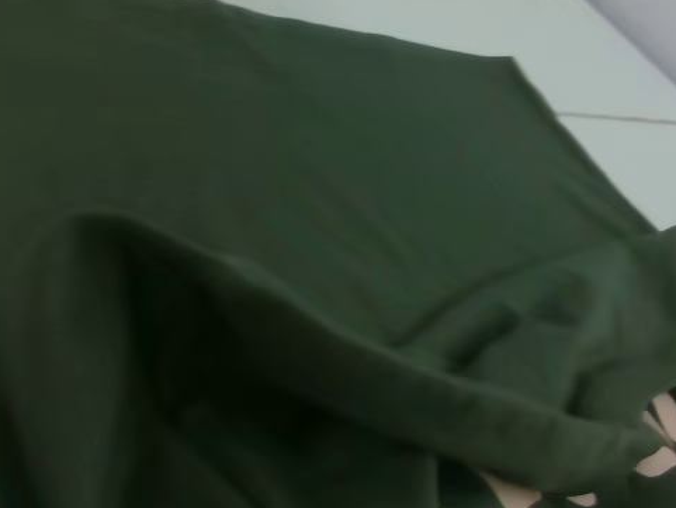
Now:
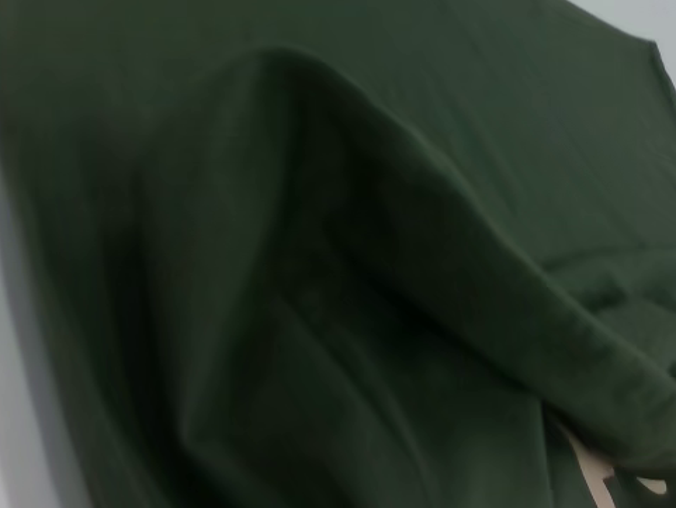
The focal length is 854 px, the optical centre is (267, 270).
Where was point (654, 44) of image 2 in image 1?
[511, 58]
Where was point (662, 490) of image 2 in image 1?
[592, 502]
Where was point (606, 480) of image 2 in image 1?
[532, 507]
